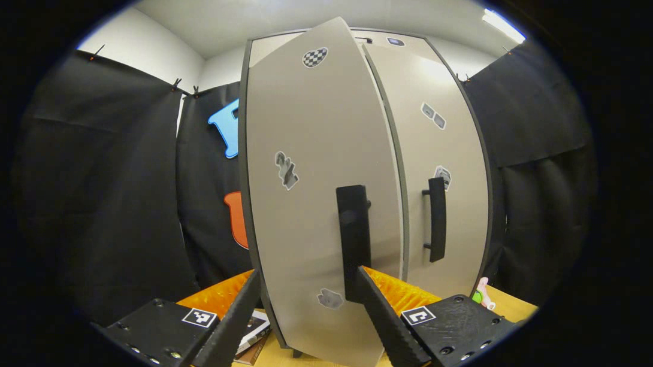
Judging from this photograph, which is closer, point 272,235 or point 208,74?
point 272,235

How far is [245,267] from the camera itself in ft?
2.574

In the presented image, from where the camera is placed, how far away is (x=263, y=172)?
304mm

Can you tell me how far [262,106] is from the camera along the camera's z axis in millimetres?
313

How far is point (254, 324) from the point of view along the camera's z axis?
17.57 inches

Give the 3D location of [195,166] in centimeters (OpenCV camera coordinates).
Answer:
(-65.5, -10.0, 79.5)

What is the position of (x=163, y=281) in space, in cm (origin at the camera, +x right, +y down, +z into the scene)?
(-70.5, 49.0, 50.1)

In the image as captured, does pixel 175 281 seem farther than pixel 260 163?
Yes

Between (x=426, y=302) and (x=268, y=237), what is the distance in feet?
0.877

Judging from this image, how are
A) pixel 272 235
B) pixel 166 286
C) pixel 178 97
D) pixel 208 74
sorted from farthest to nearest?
1. pixel 208 74
2. pixel 178 97
3. pixel 166 286
4. pixel 272 235

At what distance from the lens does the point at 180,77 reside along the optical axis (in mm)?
994

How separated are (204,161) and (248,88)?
2.147ft

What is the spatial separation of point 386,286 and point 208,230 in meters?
0.912

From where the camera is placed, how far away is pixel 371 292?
4.18 inches

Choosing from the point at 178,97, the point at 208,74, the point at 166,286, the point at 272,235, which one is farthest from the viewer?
the point at 208,74

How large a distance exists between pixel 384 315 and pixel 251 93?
43.6cm

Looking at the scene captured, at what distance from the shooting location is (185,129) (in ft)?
2.615

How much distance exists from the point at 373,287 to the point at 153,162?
968 mm

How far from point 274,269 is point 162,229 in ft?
2.320

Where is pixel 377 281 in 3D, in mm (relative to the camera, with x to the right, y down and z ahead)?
(39, 80, 120)

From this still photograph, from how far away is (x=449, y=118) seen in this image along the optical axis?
0.904 feet

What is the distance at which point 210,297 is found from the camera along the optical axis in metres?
0.079

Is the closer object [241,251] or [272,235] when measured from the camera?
[272,235]
